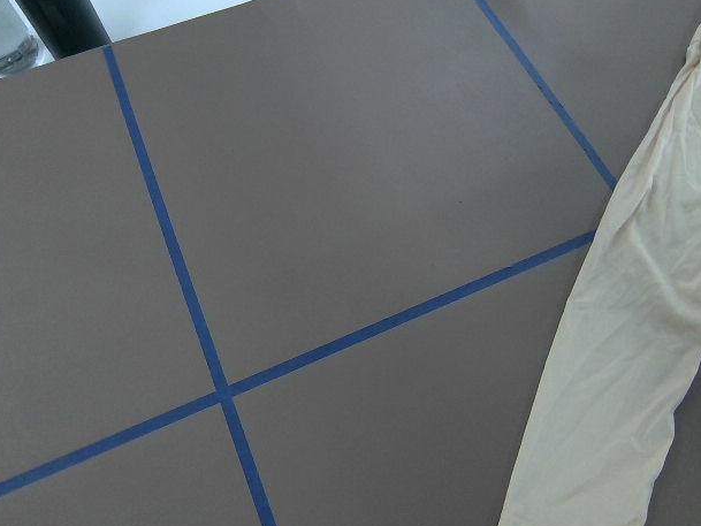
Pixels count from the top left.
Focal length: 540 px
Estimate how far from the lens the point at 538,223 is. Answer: 49.1 centimetres
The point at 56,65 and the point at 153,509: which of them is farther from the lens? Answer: the point at 56,65
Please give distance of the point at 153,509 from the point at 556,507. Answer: 30.0 centimetres
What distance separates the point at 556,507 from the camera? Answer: 39.5 centimetres
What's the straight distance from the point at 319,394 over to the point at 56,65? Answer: 44.2 centimetres
